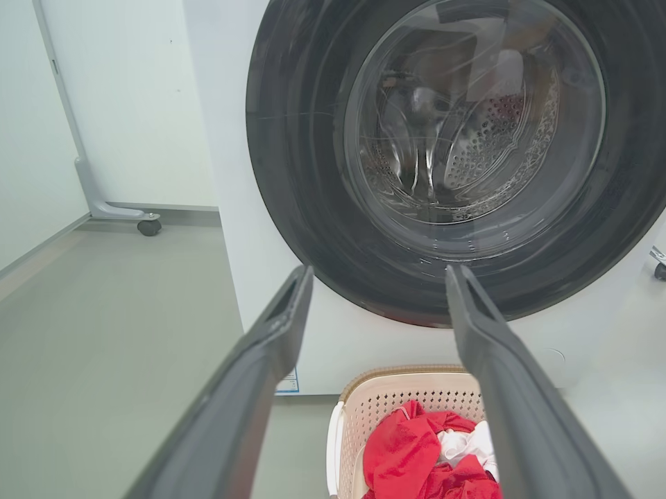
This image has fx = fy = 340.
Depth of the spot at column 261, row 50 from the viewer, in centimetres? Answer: Roughly 33.9 cm.
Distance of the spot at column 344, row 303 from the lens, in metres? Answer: Somewhere near 0.503 m.
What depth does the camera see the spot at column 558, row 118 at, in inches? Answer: Its depth is about 14.8 in.
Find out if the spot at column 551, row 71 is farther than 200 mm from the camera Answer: yes
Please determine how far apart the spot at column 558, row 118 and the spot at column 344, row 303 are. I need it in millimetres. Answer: Roughly 367 mm in a straight line.
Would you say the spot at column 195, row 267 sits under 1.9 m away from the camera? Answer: yes
